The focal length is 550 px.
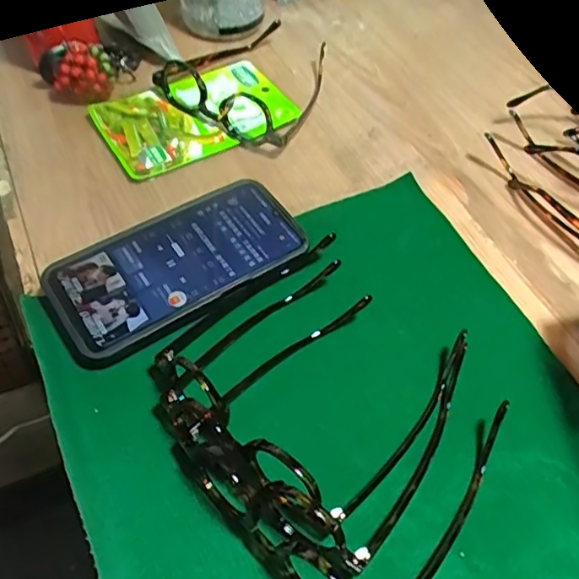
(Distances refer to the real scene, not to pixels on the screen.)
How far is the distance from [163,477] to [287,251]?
6.48 inches

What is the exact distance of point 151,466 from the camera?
0.301 m

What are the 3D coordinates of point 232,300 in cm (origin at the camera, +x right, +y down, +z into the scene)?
(-3.7, 0.7, 36.1)

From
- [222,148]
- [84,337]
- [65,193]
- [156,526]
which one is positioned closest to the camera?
[156,526]

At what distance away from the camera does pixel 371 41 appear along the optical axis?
580 mm

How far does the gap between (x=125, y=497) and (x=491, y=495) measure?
0.646 ft

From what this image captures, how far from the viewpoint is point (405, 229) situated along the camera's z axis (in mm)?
405

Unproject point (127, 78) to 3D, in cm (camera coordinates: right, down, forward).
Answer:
(-15.4, -20.1, 52.3)

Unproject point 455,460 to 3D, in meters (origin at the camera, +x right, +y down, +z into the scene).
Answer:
(0.093, 0.096, 0.307)

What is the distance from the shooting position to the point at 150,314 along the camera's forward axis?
13.46 inches

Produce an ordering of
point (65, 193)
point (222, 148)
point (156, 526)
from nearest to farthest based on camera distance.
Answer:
point (156, 526)
point (65, 193)
point (222, 148)

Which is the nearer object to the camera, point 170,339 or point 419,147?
point 170,339

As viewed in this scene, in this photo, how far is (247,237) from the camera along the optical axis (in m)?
0.379

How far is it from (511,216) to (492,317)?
4.22 inches

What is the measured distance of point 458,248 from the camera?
0.402 m

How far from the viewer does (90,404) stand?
1.031 feet

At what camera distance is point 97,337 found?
32.9 centimetres

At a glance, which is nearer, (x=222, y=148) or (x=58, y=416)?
(x=58, y=416)

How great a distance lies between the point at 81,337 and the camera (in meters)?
0.331

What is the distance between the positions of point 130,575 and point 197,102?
0.374 m

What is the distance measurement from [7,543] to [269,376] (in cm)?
90.6

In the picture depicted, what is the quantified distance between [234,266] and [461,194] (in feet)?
0.660

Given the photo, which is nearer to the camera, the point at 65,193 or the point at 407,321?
the point at 407,321
